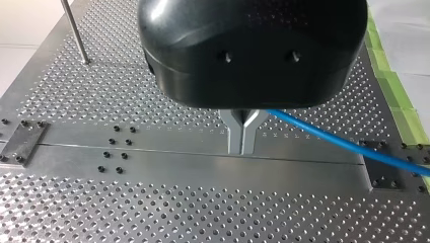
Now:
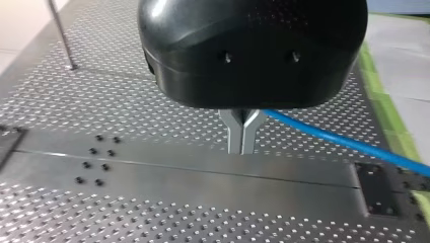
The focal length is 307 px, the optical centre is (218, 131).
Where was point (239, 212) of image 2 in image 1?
[250, 192]
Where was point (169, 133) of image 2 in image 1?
[182, 120]
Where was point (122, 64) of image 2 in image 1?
[133, 56]
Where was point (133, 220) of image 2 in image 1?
[152, 203]
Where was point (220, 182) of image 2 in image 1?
[231, 165]
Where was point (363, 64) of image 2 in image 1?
[369, 42]
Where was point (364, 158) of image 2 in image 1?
[369, 135]
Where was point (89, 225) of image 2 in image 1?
[113, 209]
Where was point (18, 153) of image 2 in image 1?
[43, 146]
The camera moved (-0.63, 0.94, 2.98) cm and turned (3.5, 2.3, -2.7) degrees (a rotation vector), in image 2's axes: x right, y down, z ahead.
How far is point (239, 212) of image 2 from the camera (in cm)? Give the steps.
Match in image 1: (250, 192)
Lens distortion: small
Corrected for the turn = (250, 192) rotated by (-3.5, -2.3, 2.7) degrees = (235, 213)
Disparity in x = 235 − 239 = -4 px, too small to triangulate
Depth by eye ≈ 46.6 cm
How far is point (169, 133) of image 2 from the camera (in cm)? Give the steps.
Match in image 1: (182, 120)
Lens distortion: small
Corrected for the turn = (182, 120) rotated by (-3.5, -2.3, 2.7) degrees = (170, 137)
Disparity in y = 137 − 133 = 4 px, too small to triangulate
Depth by eye ≈ 56.5 cm
